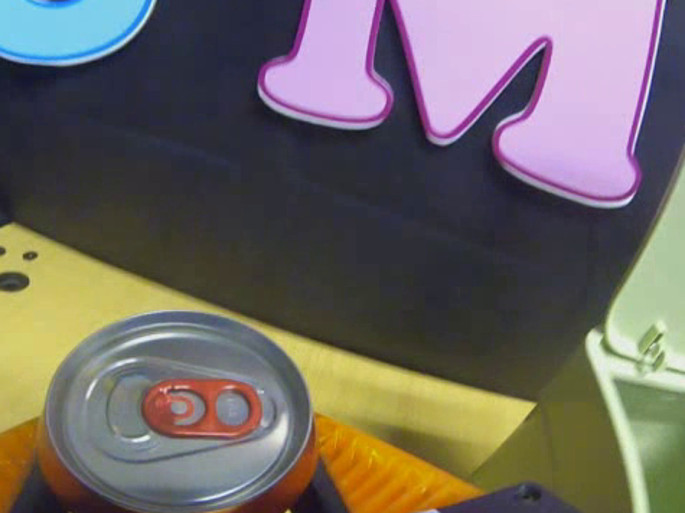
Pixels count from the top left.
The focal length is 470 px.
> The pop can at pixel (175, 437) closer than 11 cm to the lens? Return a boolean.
True
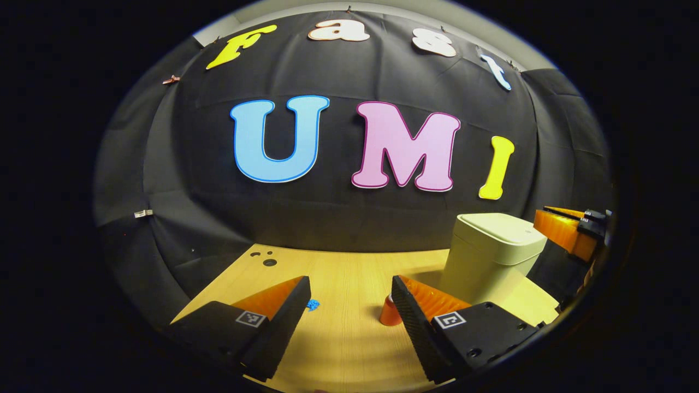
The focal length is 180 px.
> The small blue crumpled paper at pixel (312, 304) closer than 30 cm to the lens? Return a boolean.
False
